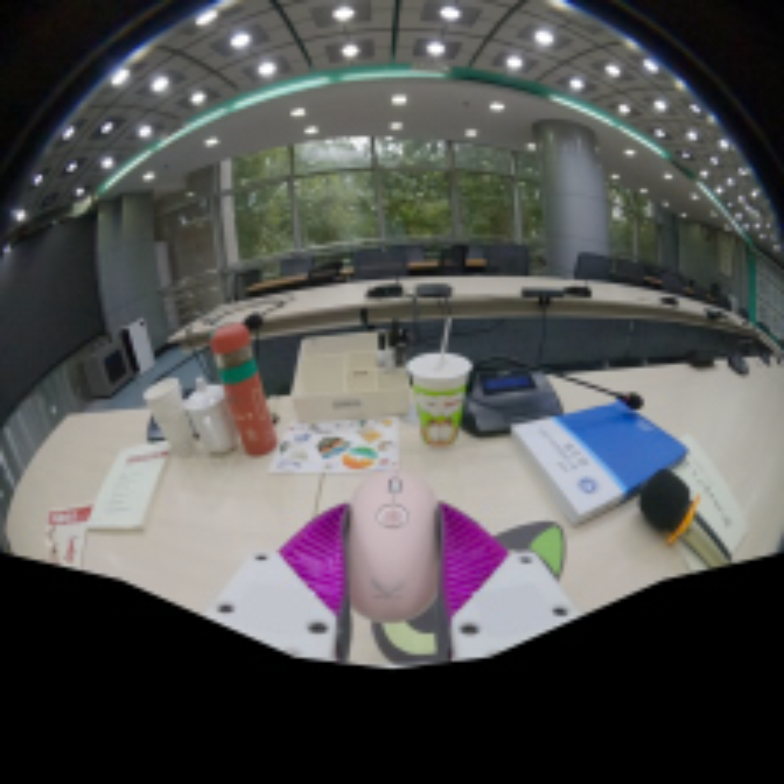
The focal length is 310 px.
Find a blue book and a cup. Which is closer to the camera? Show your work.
Blue book: at (593, 460), depth: about 36.9 cm
Cup: at (439, 379), depth: about 41.0 cm
Compare the depths: 36.9 < 41.0
Answer: blue book
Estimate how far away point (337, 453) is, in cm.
48.7
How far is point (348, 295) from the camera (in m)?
1.771
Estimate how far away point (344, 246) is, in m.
4.628
